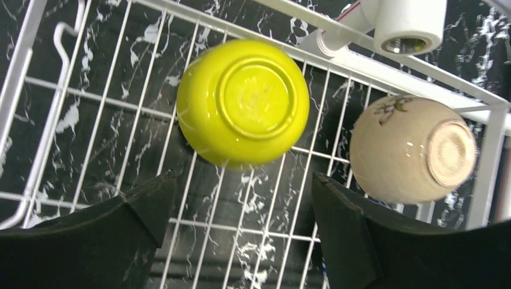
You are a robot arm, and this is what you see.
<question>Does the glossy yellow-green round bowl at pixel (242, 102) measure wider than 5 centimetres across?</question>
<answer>yes</answer>
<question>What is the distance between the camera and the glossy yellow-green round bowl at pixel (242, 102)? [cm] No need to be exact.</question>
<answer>18</answer>
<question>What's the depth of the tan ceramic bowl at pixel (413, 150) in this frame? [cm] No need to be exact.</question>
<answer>22</answer>
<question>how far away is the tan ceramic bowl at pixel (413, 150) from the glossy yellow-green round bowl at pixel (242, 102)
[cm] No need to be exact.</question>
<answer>15</answer>
